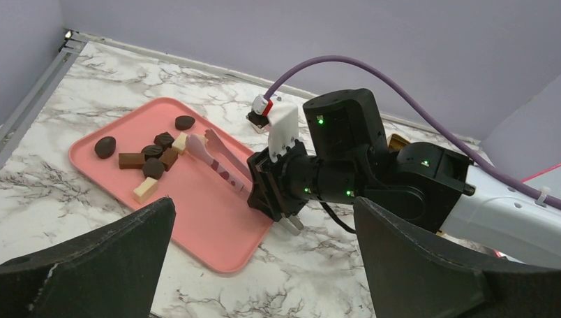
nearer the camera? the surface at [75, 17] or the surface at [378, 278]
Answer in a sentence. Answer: When the surface at [75, 17] and the surface at [378, 278] are compared by distance to the camera, the closer is the surface at [378, 278].
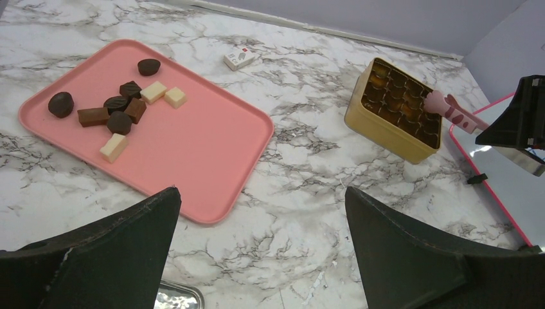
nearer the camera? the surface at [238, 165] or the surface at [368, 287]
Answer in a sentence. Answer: When the surface at [238, 165] and the surface at [368, 287] are compared by distance to the camera, the closer is the surface at [368, 287].
